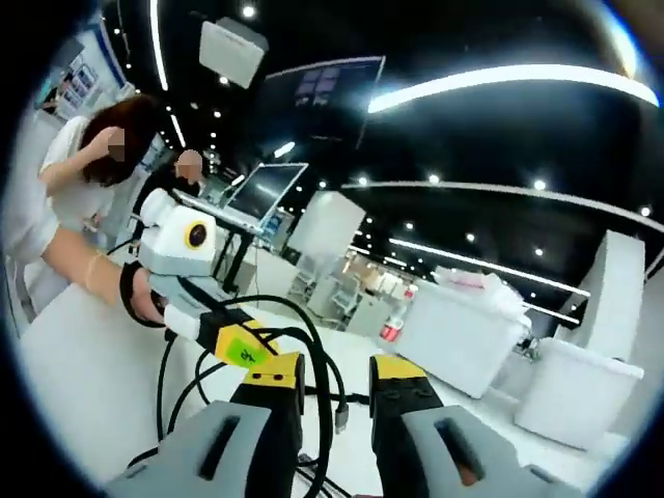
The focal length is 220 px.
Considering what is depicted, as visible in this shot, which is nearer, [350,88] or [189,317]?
[189,317]

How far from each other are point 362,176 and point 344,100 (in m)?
3.699

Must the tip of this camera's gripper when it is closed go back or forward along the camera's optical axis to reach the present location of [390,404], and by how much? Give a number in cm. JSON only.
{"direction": "back", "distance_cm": 6.6}

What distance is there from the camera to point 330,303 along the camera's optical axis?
132.47 inches

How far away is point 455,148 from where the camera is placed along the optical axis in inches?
90.50

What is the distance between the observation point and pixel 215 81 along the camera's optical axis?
2235 millimetres

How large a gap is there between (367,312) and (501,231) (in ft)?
9.140

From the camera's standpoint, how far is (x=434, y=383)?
0.503 m

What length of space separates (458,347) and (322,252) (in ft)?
13.409

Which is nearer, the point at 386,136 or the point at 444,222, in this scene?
the point at 386,136

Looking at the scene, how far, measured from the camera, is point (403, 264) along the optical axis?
221.93 inches

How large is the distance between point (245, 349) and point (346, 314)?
3.120 metres

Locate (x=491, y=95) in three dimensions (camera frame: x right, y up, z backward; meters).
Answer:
(1.423, 1.477, -1.334)

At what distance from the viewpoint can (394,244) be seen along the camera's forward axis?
5560 mm

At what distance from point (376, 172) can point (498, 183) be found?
7.046 feet

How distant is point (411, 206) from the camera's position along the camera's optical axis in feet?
14.031

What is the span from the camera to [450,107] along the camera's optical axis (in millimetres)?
1786

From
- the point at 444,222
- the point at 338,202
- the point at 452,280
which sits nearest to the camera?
the point at 452,280

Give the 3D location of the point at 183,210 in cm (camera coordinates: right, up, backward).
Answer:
(-14.7, 3.7, -16.1)

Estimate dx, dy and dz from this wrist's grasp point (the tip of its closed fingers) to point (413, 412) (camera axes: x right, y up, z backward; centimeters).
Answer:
(1.1, 0.4, 7.5)

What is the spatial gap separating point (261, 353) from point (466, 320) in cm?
59.2

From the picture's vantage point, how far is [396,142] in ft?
9.185

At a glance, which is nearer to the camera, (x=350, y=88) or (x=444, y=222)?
(x=350, y=88)

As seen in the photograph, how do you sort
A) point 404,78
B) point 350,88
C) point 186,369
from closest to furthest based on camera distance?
point 186,369 → point 350,88 → point 404,78

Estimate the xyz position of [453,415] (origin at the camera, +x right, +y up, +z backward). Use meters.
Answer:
(0.033, -0.050, -0.045)

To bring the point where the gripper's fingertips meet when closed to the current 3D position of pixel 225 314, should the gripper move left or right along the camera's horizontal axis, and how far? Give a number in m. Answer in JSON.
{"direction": "left", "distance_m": 0.109}

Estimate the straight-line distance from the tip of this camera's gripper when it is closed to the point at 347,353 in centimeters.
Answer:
43.5
